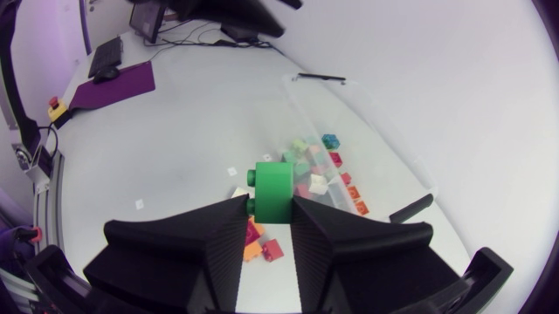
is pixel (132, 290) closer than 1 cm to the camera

No.

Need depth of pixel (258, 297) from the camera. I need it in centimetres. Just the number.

24.2

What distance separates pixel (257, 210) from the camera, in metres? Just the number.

0.098

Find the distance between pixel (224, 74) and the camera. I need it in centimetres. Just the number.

63.5

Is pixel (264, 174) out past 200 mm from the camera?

No.

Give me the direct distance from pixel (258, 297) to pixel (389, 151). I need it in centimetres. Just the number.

31.8

